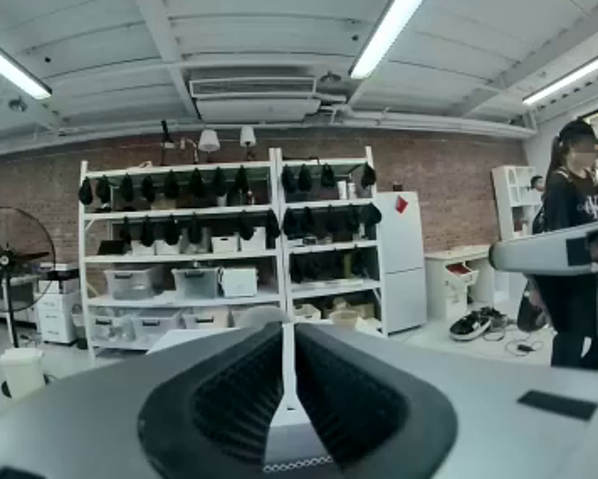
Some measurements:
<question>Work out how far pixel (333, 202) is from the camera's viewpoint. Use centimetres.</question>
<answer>approximately 277.4 cm</answer>
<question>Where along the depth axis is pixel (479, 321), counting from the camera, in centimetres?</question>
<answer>approximately 257.6 cm</answer>
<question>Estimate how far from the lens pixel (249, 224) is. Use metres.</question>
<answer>approximately 2.595 m</answer>
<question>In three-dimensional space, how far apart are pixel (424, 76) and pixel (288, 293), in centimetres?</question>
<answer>approximately 335.6 cm</answer>
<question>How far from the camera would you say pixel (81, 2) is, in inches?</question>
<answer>approximately 45.2 in</answer>
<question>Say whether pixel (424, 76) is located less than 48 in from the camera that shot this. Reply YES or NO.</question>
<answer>NO</answer>
